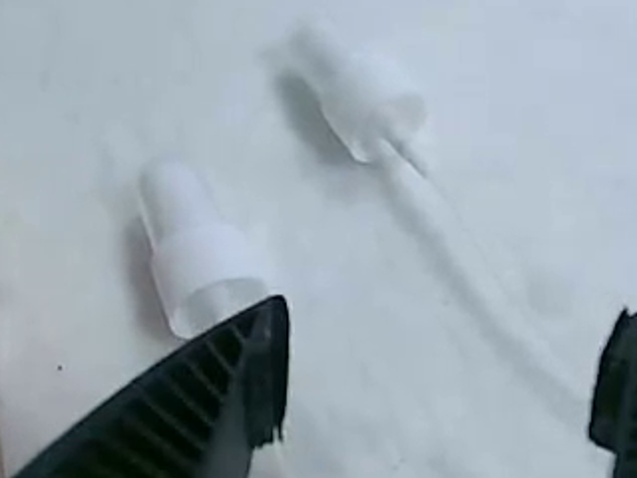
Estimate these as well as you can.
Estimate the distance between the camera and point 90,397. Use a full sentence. By my estimate, point 90,397 is 8.4 inches from the camera.
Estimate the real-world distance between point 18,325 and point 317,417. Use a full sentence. Point 18,325 and point 317,417 sit about 3.1 inches from each other.
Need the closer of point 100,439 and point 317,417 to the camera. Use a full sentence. Comparing point 100,439 and point 317,417, the smaller distance from the camera belongs to point 100,439.
